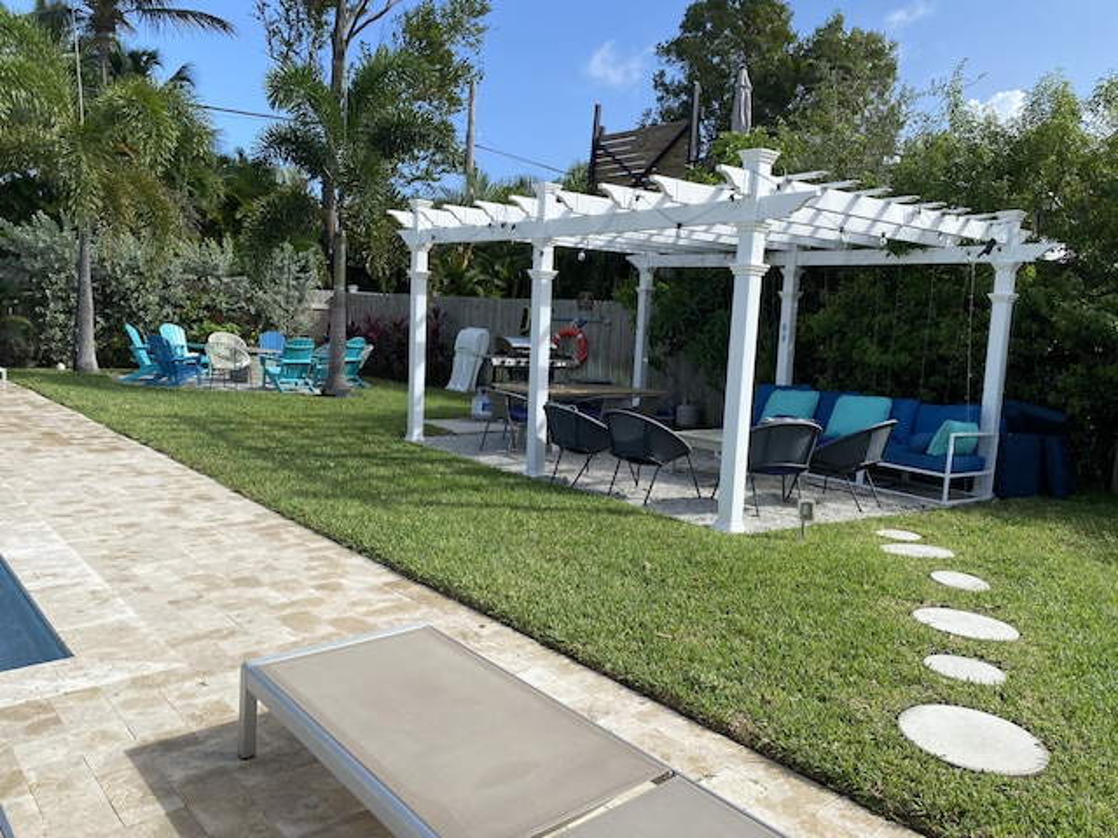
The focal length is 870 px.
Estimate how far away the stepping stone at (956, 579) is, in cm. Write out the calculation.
Edge pixels: (929, 574), (990, 587)
Physical size ≈ 39.7 cm
Size in the image = √((990 − 929)² + (587 − 574)²) = 62 px
Distance = focal length × physical size / size in the image = 870 × 39.7 / 62 = 557.1 cm
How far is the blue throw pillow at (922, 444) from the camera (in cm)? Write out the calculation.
Edge pixels: (908, 439), (933, 439)
Physical size ≈ 24.2 cm
Size in the image = 933 − 908 = 25 px
Distance = focal length × physical size / size in the image = 870 × 24.2 / 25 = 842.2 cm
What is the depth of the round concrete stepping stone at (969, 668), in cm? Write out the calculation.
Edge pixels: (923, 662), (1006, 676)
Physical size ≈ 39.3 cm
Size in the image = √((1006 − 923)² + (676 − 662)²) = 84 px
Distance = focal length × physical size / size in the image = 870 × 39.3 / 84 = 407.0 cm
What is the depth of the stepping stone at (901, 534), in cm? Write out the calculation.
Edge pixels: (876, 531), (922, 538)
Physical size ≈ 36.5 cm
Size in the image = √((922 − 876)² + (538 − 531)²) = 47 px
Distance = focal length × physical size / size in the image = 870 × 36.5 / 47 = 675.6 cm
